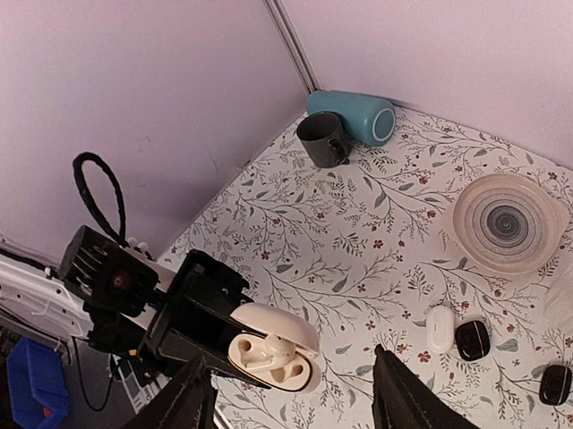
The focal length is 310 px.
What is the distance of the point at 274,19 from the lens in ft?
2.207

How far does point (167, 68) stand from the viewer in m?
0.578

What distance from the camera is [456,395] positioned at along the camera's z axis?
30.5 centimetres

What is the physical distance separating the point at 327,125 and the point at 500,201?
0.365 meters

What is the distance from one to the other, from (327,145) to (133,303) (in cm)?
46.9

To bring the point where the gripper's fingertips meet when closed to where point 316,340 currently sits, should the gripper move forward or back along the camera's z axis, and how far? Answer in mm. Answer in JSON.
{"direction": "forward", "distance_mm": 50}

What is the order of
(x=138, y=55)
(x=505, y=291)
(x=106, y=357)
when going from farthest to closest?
(x=106, y=357) → (x=138, y=55) → (x=505, y=291)

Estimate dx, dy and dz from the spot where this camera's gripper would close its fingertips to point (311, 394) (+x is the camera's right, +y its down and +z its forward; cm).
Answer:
(3.3, 20.9, 29.2)

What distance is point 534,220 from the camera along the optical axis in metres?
0.372

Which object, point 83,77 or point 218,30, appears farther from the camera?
point 218,30

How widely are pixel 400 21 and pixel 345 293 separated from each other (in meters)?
0.499

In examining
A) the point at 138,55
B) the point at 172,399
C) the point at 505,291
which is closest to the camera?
the point at 172,399

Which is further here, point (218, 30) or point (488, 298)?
point (218, 30)

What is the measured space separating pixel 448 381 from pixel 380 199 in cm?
32.7

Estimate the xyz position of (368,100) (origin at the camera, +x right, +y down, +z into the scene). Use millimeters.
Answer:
(158, -220, 556)

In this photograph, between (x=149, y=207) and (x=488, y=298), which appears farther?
(x=149, y=207)

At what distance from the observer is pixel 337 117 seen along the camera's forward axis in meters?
0.578

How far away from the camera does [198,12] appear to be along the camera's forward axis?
55.4cm

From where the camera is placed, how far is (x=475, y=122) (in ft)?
1.698

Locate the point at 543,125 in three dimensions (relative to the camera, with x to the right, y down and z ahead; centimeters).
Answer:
(44.9, -15.3, 38.8)

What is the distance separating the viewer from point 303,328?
0.142 meters

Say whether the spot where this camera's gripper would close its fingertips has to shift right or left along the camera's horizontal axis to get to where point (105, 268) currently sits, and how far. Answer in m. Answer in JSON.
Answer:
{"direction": "left", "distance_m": 0.102}

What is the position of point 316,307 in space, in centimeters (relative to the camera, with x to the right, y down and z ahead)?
(4.6, 14.9, 46.6)

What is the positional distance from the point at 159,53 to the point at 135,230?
1.376 ft

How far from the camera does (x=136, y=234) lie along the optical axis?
69.5cm

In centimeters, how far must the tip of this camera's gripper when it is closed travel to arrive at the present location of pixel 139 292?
12.4
